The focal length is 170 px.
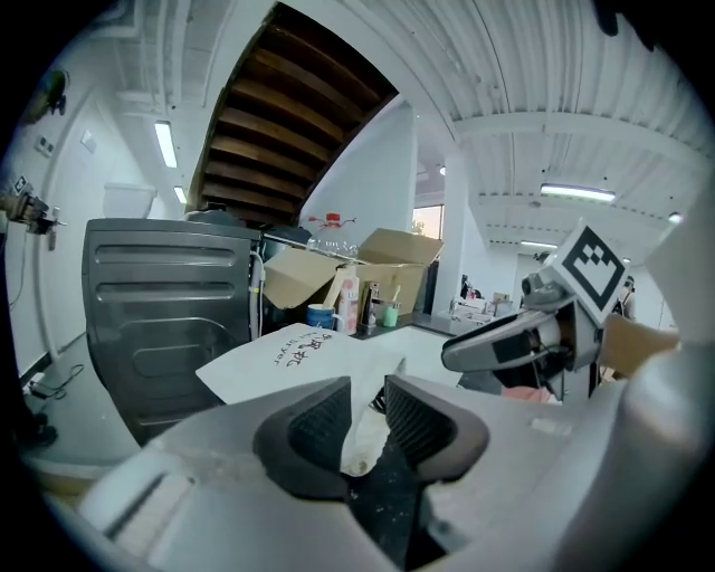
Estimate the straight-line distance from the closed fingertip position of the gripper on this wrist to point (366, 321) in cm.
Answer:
51.0

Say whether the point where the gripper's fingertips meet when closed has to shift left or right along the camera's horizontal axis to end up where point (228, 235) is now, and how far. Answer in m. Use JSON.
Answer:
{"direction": "left", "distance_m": 0.378}

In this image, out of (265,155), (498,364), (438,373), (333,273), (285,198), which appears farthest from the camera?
(285,198)

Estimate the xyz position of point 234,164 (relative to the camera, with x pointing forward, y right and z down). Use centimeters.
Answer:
(123.3, -129.6, -127.7)

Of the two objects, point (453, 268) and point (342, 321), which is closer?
point (342, 321)

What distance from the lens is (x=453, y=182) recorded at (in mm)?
1600

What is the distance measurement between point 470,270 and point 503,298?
4.448ft

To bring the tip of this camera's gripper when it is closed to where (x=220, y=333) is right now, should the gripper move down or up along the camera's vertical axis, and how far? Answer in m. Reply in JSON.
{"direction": "down", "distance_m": 0.074}

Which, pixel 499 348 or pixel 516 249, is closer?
pixel 499 348

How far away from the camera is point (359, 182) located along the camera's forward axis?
4.753ft

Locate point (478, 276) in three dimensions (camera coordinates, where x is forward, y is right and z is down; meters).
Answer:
(4.679, 3.681, -0.428)

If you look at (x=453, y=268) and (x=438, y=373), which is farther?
(x=453, y=268)

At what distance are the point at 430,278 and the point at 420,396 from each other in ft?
6.371

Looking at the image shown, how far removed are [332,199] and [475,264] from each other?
4714 millimetres

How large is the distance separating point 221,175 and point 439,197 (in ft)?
13.470

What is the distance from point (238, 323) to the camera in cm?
44.3

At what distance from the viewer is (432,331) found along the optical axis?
0.681m

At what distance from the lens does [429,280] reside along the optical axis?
73.25 inches

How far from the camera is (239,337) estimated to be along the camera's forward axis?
1.476ft

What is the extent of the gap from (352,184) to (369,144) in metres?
0.452

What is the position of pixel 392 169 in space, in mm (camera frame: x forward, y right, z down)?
(1211, 258, -1004)

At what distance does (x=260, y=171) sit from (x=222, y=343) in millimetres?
1902

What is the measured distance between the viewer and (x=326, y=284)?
1.671 feet

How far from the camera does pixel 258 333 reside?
1.651ft

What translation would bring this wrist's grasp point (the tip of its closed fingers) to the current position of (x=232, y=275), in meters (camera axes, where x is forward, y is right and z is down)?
(0.304, -0.376, -0.096)

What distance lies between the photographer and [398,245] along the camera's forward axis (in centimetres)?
108.4

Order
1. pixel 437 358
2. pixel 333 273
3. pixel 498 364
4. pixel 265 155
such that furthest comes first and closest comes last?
1. pixel 265 155
2. pixel 333 273
3. pixel 437 358
4. pixel 498 364
